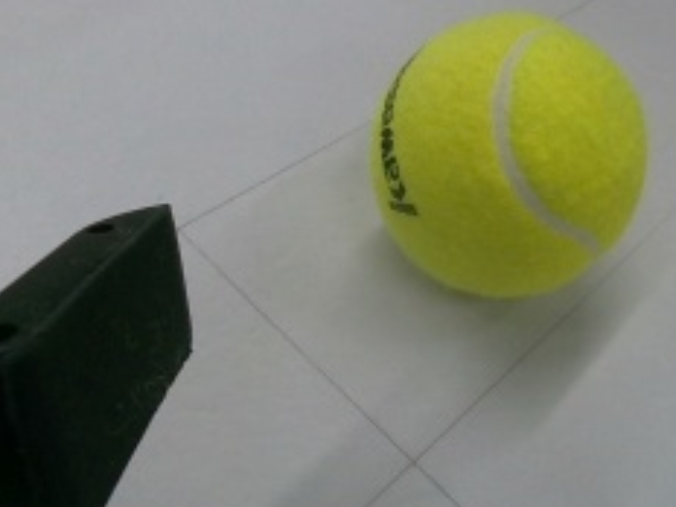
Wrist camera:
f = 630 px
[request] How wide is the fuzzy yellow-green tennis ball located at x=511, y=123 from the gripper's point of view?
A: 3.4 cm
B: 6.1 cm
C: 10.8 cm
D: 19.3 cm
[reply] B
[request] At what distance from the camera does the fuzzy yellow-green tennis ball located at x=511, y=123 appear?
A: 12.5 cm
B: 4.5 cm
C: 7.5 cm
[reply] A
